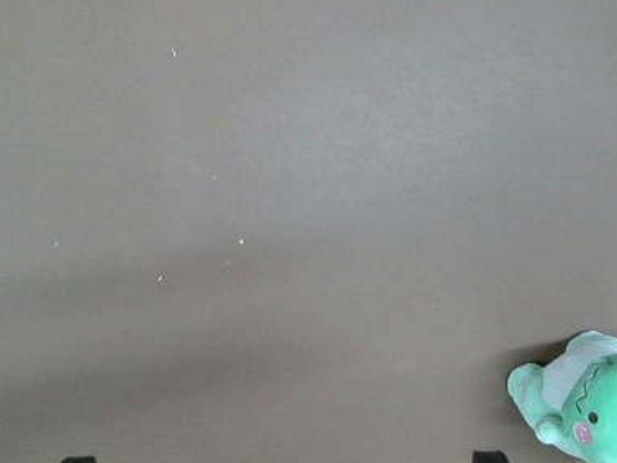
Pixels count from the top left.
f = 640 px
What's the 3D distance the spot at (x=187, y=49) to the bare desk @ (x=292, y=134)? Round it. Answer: About 12 centimeters
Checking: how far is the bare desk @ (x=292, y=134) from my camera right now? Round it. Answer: About 57 centimeters
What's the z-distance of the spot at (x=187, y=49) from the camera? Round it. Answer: About 56 centimeters
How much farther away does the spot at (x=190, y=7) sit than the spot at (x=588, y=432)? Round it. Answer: About 11 centimeters
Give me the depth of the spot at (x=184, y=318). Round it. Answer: About 58 centimeters
